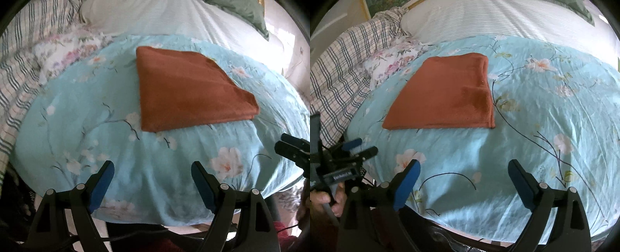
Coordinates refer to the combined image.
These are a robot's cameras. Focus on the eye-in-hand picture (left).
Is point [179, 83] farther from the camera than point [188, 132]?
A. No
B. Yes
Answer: B
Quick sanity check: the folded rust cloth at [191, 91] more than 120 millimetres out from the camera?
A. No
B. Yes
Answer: B
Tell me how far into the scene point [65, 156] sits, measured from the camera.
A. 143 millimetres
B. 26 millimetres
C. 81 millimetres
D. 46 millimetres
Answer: A
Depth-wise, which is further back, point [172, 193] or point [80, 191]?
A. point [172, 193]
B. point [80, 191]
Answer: A
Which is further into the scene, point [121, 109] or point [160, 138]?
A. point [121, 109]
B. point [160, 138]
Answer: A
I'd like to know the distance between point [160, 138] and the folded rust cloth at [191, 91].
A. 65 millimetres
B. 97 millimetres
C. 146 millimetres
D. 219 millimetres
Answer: B
